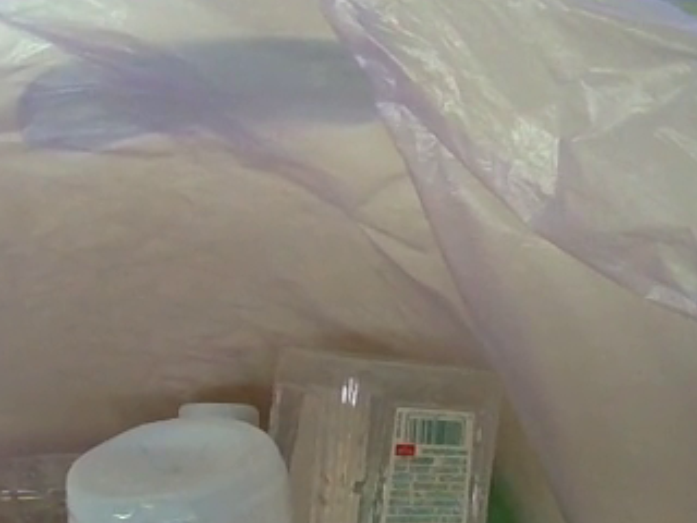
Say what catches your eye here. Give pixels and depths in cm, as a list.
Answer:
- liner (619, 136): 15.9 cm

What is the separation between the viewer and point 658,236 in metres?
0.158

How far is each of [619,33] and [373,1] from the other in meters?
0.047

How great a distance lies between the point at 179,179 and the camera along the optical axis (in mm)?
223

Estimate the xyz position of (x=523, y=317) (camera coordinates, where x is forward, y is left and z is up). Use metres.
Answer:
(0.204, -0.041, -0.013)

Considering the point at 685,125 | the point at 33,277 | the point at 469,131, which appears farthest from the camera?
the point at 33,277

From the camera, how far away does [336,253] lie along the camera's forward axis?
0.827 feet

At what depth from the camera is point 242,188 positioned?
22.9 cm

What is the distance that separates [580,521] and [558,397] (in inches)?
1.72

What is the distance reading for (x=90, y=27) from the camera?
17.3 cm

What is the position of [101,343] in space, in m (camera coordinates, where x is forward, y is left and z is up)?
(0.270, 0.081, -0.027)

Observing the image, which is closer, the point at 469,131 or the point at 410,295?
the point at 469,131

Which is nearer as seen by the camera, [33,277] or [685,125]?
[685,125]

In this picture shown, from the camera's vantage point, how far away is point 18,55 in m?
0.175

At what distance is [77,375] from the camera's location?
10.71 inches

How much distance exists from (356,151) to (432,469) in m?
0.094

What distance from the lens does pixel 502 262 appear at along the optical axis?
0.196 m

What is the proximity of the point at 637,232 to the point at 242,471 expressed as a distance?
0.102 meters
